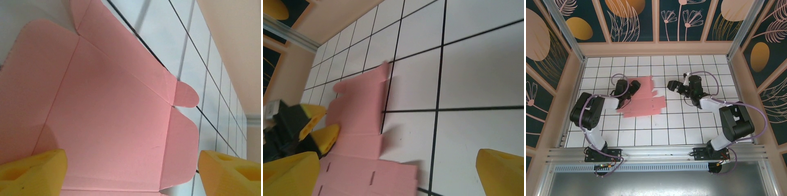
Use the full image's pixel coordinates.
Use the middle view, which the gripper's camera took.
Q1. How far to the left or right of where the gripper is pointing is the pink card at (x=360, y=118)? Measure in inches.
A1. left by 2.6 in

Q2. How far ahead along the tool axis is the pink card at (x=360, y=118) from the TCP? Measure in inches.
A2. 7.8 in

